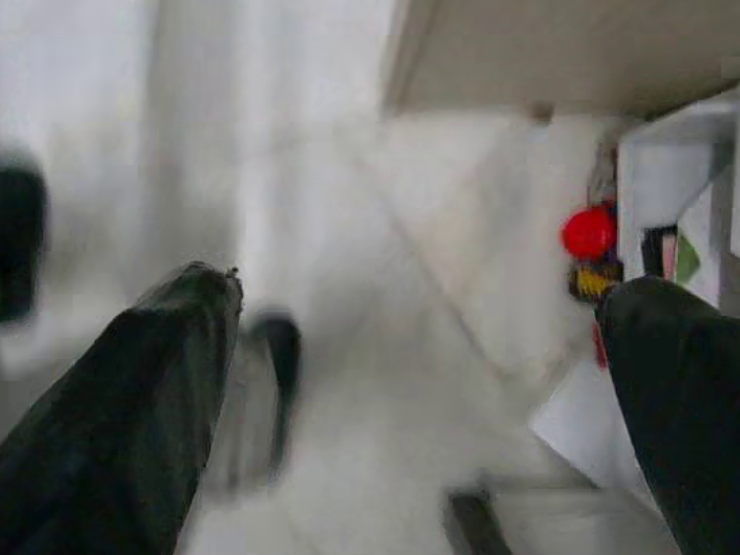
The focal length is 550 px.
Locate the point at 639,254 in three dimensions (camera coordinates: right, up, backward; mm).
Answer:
(258, 22, -525)

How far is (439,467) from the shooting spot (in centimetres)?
64.3

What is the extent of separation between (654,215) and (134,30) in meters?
0.571

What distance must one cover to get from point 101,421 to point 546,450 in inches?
26.16

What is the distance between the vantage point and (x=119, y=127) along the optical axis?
602 mm

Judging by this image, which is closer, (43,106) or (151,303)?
(151,303)

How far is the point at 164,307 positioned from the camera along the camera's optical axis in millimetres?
77

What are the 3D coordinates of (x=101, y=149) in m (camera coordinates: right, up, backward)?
(-0.294, 0.141, -0.601)

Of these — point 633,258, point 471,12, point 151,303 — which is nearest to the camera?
point 151,303

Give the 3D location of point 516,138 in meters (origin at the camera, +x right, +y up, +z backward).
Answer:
(0.167, 0.160, -0.626)

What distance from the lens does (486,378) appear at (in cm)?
64.2

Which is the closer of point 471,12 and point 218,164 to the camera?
point 471,12

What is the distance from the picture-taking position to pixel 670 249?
19.79 inches

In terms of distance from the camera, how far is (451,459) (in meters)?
0.644

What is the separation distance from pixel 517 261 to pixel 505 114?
0.167 metres

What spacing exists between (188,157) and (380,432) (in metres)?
0.379

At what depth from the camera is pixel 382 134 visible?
2.037 ft

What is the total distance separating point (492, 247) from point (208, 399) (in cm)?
57.8

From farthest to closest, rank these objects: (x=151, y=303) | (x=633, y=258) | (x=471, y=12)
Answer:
(x=633, y=258) → (x=471, y=12) → (x=151, y=303)

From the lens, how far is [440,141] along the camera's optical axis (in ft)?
2.051

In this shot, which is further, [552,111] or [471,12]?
[552,111]

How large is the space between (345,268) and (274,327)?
10.3 centimetres

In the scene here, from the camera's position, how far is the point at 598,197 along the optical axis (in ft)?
1.955
